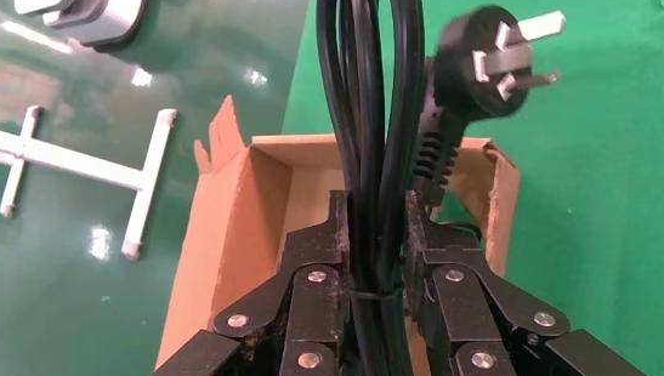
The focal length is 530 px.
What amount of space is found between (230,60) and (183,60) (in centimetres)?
20.6

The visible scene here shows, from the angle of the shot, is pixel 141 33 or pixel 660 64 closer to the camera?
pixel 660 64

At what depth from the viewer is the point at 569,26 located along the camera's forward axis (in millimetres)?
313

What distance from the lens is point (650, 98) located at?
28.0 centimetres

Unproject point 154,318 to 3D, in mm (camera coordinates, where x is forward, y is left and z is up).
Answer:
(1491, 500, -369)

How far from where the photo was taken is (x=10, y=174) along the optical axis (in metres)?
2.047

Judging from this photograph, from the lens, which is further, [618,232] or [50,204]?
[50,204]

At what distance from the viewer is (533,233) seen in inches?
11.75

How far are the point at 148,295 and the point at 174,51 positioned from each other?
0.802 meters

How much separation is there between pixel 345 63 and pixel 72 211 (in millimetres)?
1878

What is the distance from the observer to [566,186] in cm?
29.4

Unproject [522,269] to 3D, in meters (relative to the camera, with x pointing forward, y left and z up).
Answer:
(0.298, -0.109, -0.047)

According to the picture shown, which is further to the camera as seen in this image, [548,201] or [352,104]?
[548,201]

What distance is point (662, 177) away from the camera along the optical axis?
0.268 m

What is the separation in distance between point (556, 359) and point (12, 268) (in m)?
2.175

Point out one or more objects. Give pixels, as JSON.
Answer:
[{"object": "thick black coiled power cord", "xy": [370, 90]}]

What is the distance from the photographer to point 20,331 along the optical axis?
5.847ft

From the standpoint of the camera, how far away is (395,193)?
0.494ft
